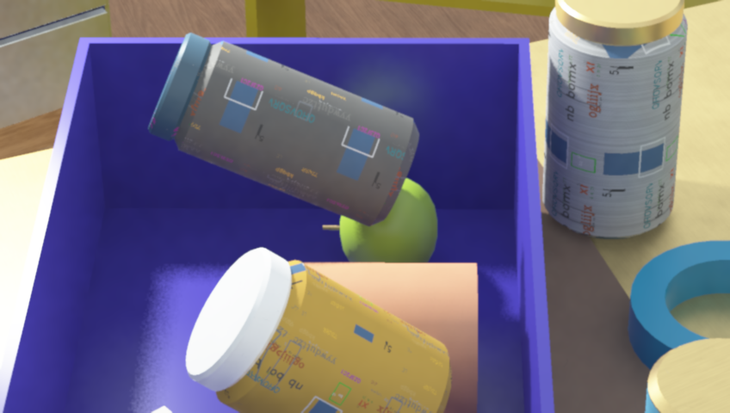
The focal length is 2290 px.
Q: The jar at pixel (x=286, y=130), length end to end? Reply in plain English.
A: The estimate for the length of the jar at pixel (x=286, y=130) is 0.14 m.
Q: How wide is the jar at pixel (x=286, y=130), for grasping purposes? Reply in plain English.
A: The physical width of the jar at pixel (x=286, y=130) comes out to 0.06 m.
